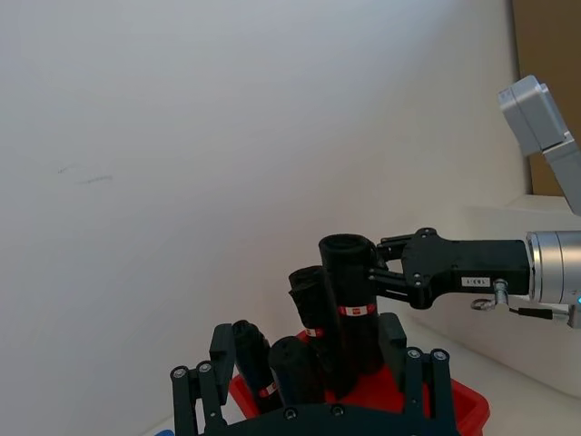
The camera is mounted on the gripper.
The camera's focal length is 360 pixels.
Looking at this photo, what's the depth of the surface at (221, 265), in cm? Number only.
52.3
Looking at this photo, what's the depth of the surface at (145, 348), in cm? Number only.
48.6
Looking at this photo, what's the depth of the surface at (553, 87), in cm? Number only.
69.8
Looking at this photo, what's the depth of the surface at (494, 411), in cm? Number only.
36.7
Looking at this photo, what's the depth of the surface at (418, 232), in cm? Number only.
33.9
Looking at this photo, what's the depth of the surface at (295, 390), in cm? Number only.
29.5
